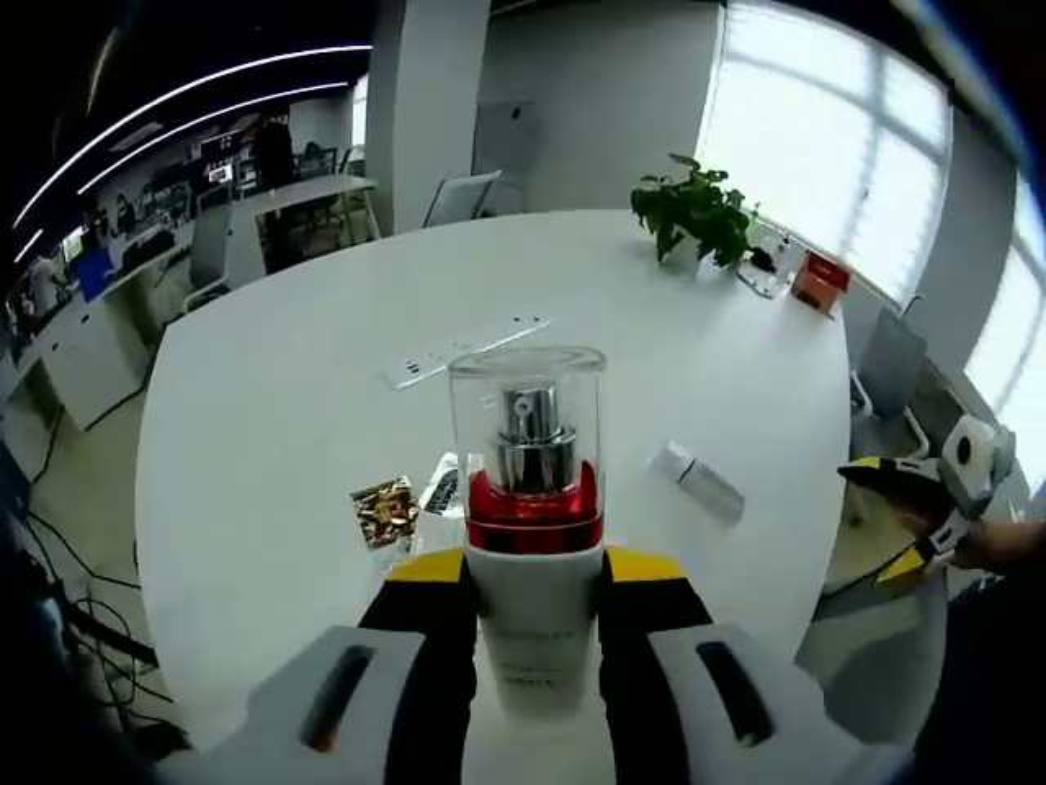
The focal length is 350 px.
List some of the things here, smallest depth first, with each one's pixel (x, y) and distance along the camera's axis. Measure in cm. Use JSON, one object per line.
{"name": "gold foil packet", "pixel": [386, 512], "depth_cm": 30.2}
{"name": "white desk", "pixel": [270, 403], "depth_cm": 38.0}
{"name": "green potted plant", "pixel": [697, 206], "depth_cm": 74.4}
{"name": "office chair", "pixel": [456, 200], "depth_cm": 105.1}
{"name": "office chair", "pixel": [322, 215], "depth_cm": 283.8}

